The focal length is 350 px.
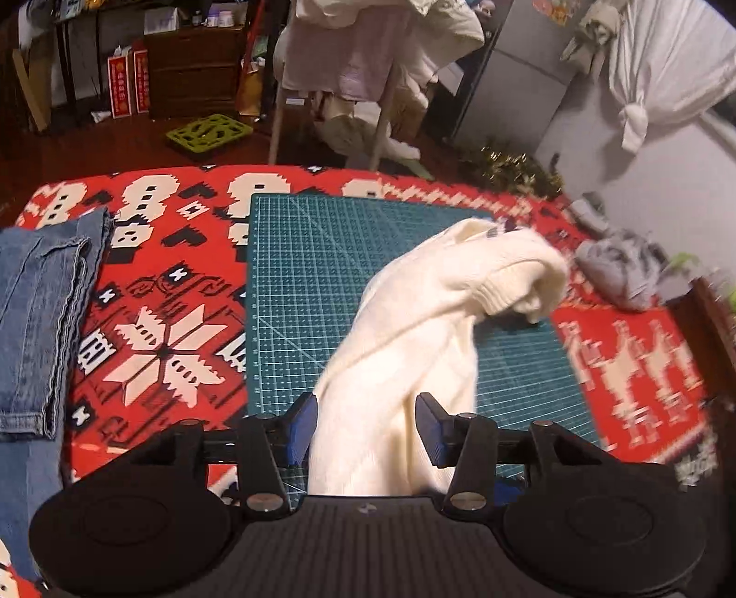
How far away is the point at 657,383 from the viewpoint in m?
0.308

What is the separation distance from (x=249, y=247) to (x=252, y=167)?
0.139 m

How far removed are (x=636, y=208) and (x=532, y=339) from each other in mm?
1385

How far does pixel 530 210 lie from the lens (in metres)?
0.458

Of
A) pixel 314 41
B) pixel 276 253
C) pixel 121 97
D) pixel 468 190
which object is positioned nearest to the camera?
pixel 276 253

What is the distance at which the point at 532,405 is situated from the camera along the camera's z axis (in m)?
0.251

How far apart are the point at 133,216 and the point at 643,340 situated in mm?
620

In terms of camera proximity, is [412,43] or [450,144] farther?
[450,144]

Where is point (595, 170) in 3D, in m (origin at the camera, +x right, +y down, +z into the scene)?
(1.103, -0.648, 1.331)

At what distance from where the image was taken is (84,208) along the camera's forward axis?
0.274 meters

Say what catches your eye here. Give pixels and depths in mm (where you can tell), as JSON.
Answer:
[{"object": "crumpled grey garment", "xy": [623, 271], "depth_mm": 349}, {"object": "red patterned cloth", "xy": [159, 299], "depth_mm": 237}, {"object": "cream knit sweater", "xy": [438, 303]}, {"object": "green cutting mat", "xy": [312, 275], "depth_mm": 283}]

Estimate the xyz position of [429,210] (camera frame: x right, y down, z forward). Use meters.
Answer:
(0.071, -0.102, 0.384)

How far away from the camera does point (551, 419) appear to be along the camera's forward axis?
246mm

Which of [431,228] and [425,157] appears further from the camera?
[425,157]

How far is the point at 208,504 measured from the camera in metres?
0.052

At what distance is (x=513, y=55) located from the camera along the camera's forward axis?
1189mm

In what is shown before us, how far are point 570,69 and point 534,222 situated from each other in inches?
59.60

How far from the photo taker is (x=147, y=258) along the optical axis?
25.6cm
